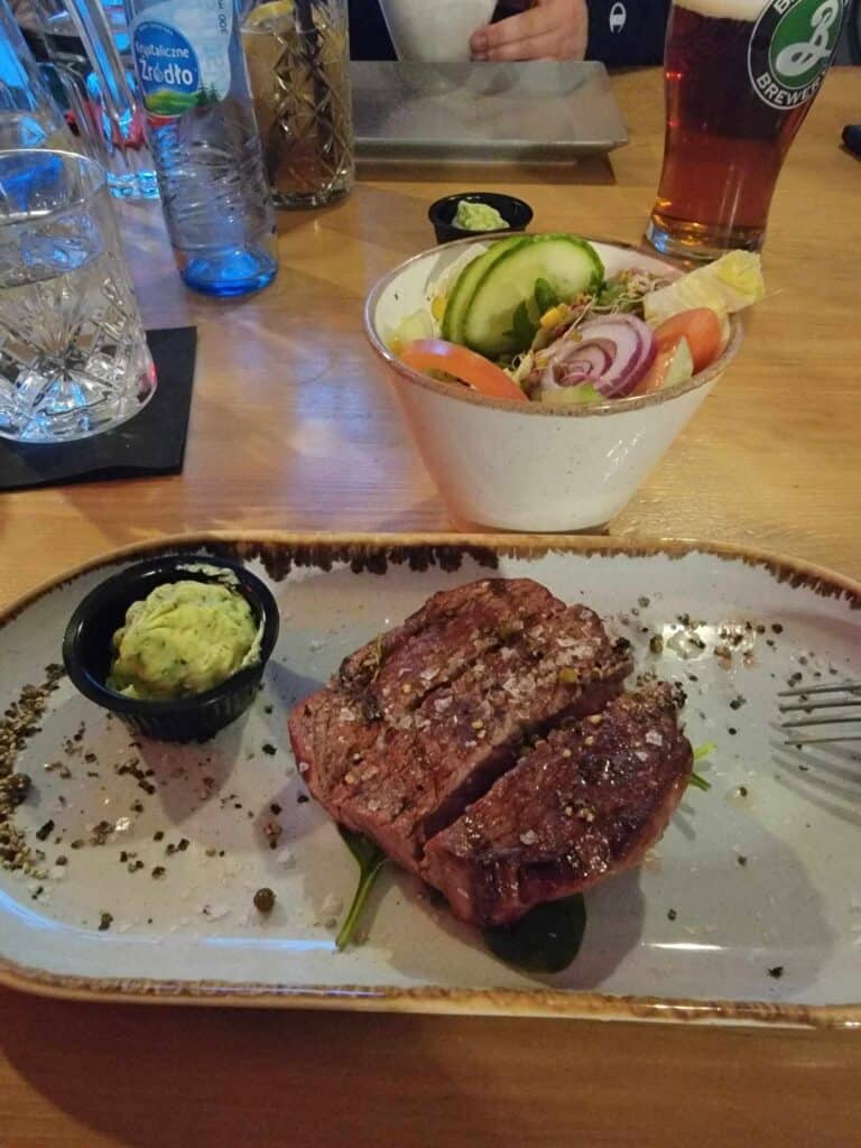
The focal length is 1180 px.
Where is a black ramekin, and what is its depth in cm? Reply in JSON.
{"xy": [111, 617], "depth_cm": 40.0}
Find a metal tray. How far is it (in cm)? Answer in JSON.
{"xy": [484, 111], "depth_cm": 73.9}
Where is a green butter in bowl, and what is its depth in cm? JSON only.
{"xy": [183, 640], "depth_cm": 38.2}
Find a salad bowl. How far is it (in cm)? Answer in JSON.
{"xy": [530, 435], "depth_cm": 39.3}
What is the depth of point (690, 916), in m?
0.347
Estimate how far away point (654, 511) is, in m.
0.480
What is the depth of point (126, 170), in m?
0.724
